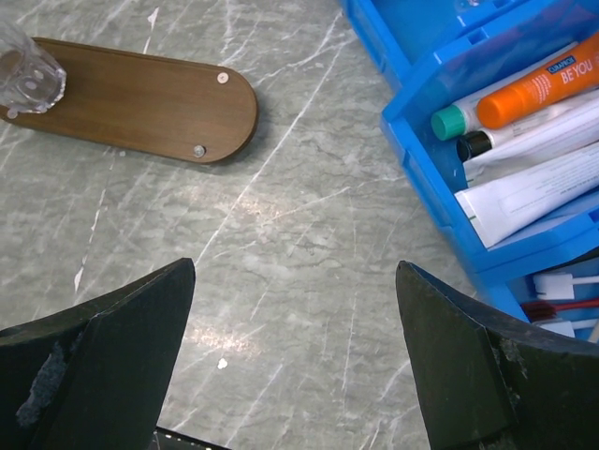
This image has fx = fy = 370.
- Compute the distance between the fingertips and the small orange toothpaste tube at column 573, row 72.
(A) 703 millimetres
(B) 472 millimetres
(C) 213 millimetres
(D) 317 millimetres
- D
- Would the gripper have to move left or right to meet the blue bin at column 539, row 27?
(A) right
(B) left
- A
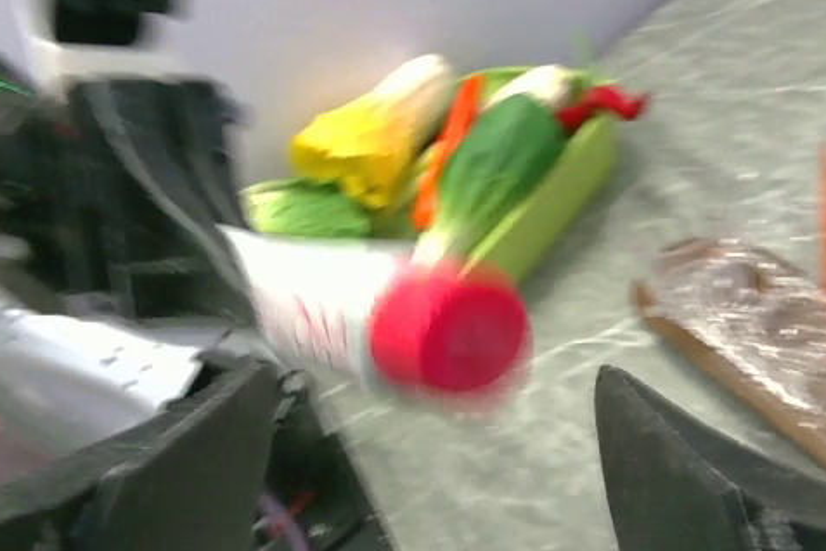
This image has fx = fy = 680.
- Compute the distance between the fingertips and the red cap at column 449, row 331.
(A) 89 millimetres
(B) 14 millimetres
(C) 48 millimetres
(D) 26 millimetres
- D
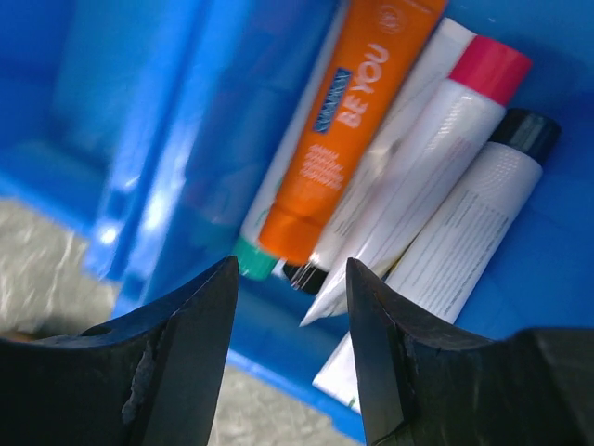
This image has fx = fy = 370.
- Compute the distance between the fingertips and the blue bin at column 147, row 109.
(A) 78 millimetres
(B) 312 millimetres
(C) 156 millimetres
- A
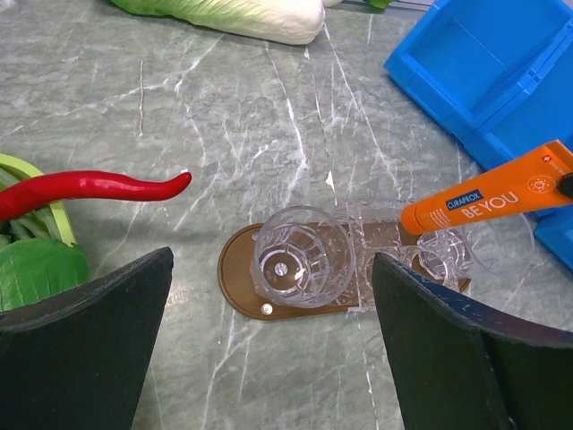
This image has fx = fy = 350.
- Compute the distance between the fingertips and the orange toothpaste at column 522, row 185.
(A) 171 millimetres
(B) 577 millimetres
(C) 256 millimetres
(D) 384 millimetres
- A
